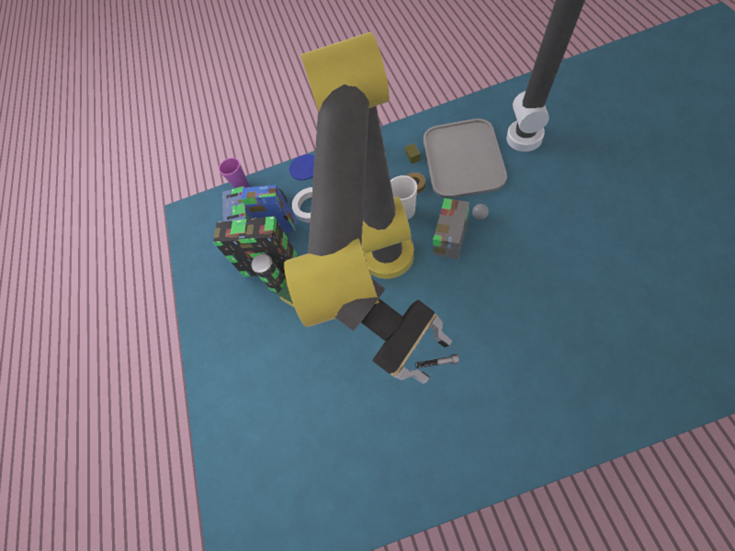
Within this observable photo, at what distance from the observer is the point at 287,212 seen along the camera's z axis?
1.21m

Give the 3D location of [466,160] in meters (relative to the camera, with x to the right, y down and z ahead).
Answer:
(0.292, -0.341, 1.287)

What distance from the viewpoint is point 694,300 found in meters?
1.00

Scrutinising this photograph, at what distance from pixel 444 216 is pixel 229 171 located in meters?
0.69

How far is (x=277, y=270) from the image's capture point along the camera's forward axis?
1112 mm

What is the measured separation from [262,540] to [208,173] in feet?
7.01

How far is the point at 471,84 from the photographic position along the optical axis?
255.3 cm

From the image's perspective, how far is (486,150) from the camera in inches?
50.89

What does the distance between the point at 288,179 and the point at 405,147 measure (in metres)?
0.38

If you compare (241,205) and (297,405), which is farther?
(241,205)

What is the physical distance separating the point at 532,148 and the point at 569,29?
34.4 cm

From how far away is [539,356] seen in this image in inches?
39.38

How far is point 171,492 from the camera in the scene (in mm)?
1770

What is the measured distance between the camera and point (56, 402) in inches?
80.16

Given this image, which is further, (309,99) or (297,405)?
(309,99)

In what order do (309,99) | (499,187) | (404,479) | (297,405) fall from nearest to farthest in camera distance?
(404,479) → (297,405) → (499,187) → (309,99)

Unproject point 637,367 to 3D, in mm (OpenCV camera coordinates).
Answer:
(593, 203, 957)
